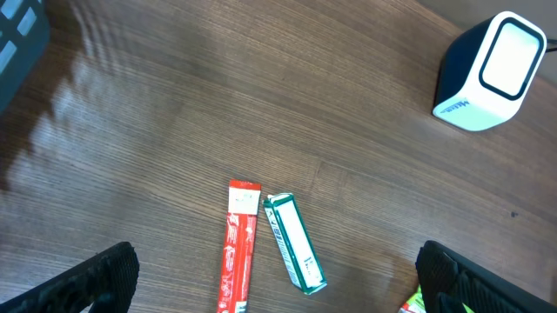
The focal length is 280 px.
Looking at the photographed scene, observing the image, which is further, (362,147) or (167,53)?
(362,147)

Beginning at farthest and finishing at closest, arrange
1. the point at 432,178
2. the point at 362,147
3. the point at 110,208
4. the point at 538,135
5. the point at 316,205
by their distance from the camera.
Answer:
the point at 538,135
the point at 432,178
the point at 362,147
the point at 316,205
the point at 110,208

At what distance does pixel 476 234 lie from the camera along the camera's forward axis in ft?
1.23

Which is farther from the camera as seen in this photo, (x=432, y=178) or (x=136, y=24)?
(x=432, y=178)

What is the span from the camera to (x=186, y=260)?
271 millimetres

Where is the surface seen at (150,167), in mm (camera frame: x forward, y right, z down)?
(274, -125, 10)

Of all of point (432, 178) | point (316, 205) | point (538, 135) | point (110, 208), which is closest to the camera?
point (110, 208)

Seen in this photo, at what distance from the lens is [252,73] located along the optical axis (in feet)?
1.05

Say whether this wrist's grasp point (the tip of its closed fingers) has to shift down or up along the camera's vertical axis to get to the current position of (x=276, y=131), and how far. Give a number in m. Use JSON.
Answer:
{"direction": "up", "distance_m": 0.062}

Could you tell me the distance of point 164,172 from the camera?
0.908ft

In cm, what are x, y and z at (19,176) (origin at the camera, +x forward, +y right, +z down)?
(24.3, -22.6, 1.6)

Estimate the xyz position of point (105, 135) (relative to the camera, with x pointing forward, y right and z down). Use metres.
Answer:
(0.267, -0.165, -0.021)

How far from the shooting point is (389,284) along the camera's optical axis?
1.077ft

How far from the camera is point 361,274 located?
0.32 meters

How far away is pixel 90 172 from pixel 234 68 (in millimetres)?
177

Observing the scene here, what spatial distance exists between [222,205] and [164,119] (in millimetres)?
105

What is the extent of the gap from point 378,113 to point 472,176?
16.6cm

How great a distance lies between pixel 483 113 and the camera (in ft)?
1.15

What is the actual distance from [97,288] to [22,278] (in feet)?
0.78

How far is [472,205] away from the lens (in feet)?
1.25

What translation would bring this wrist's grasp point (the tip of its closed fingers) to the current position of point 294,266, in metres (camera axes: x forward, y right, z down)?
(0.174, 0.016, 0.071)

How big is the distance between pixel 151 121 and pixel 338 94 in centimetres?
21.5

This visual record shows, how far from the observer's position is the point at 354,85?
35.6 centimetres

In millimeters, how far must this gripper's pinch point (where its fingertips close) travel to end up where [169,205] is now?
208

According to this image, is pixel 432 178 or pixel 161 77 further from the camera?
pixel 432 178

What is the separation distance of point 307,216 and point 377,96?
180 millimetres

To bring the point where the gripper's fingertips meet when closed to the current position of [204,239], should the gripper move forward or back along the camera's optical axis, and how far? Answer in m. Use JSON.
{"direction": "forward", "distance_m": 0.183}
